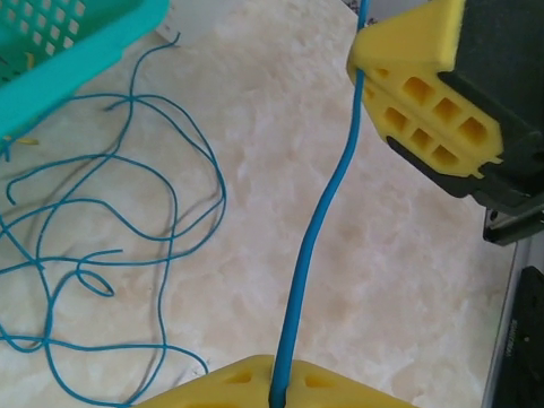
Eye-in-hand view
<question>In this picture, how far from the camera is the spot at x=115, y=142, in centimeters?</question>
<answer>31.1 cm</answer>
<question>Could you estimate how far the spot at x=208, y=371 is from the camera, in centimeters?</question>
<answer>27.2 cm</answer>
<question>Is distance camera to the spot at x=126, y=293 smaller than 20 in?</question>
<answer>Yes</answer>
